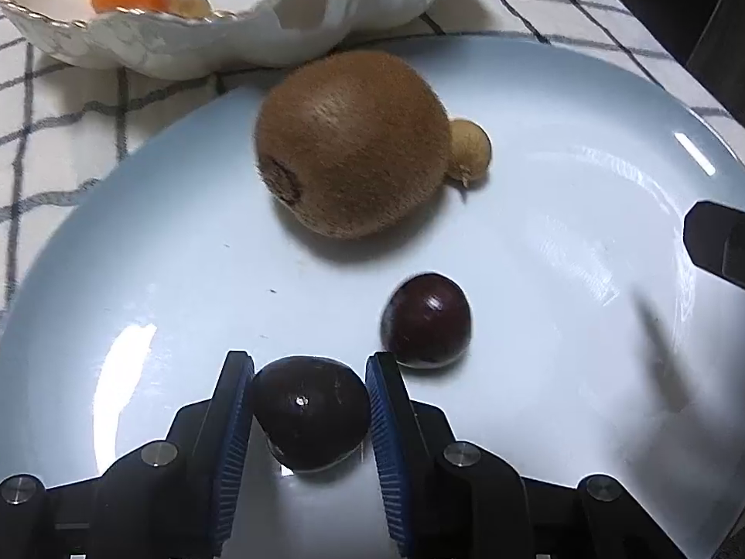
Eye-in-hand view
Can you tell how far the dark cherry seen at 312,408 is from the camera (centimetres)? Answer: 10.2 cm
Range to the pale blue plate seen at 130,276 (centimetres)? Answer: 15.3 cm
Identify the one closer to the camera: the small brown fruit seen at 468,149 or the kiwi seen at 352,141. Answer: the kiwi
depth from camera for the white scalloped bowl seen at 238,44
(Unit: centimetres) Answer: 16.3 cm
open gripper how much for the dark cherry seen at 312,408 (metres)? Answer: 0.026 m
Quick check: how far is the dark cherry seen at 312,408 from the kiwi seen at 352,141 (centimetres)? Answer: 7.0 cm
